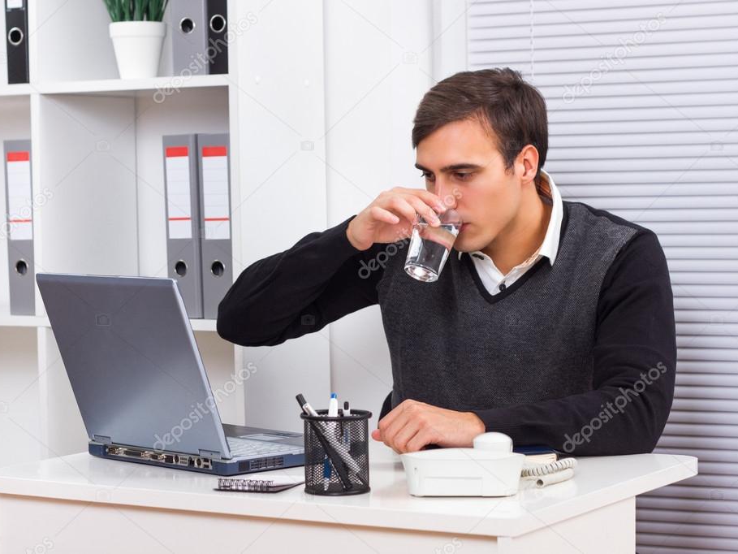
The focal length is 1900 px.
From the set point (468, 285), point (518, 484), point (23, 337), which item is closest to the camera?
point (518, 484)

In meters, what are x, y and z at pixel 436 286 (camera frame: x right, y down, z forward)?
(0.13, 0.02, 3.75)

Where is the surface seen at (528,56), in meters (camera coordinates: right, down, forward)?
(0.37, -0.51, 4.39)

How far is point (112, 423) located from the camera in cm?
307

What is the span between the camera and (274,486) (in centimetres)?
257

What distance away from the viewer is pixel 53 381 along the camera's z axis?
4573mm

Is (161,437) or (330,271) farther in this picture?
(330,271)

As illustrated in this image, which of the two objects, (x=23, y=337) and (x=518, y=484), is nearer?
(x=518, y=484)

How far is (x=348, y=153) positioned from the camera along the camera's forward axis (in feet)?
14.7

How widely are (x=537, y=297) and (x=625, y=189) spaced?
0.83 m

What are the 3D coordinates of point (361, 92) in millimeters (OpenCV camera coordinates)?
(-17, -432, 4433)

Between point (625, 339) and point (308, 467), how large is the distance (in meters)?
0.93

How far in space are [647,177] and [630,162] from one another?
6 cm

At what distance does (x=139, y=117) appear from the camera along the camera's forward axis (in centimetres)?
504

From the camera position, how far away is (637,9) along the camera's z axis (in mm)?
4176

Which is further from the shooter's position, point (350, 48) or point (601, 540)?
point (350, 48)

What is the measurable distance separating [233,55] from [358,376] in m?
0.84

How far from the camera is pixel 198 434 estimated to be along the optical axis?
111 inches

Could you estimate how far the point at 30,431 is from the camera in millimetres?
5282

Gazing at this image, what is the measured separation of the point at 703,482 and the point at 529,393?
86 cm

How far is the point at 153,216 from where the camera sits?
198 inches

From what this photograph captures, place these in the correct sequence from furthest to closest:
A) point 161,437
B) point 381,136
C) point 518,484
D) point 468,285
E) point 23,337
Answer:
point 23,337 → point 381,136 → point 468,285 → point 161,437 → point 518,484

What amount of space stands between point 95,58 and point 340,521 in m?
2.68
